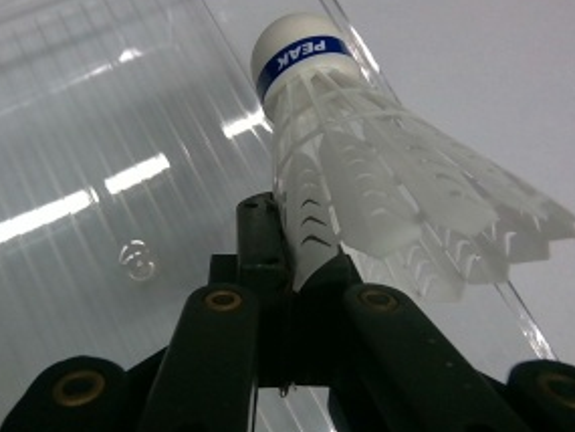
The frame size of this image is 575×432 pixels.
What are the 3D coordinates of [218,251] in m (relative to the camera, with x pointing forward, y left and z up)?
(0.175, 0.028, -0.014)

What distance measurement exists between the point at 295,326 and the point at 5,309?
0.129 metres

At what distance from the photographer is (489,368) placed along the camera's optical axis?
0.621 ft

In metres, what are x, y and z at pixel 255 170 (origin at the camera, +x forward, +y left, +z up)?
(0.186, 0.014, 0.019)

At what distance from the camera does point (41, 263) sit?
0.523 feet

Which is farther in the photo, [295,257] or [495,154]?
[495,154]

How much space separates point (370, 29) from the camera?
0.214 m

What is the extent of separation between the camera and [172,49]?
0.622 feet

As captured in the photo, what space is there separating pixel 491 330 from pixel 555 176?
0.261 feet

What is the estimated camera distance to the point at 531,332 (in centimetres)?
19.7

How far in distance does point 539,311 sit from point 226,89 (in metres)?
0.165

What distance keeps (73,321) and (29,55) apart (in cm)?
11.4

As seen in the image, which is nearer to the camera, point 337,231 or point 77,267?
point 337,231

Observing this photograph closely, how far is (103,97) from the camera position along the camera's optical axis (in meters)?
0.178

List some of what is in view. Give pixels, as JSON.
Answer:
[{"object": "white plastic shuttlecock", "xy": [370, 164]}]

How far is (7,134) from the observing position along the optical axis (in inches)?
6.54

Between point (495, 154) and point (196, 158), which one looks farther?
point (495, 154)

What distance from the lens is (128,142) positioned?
0.177m
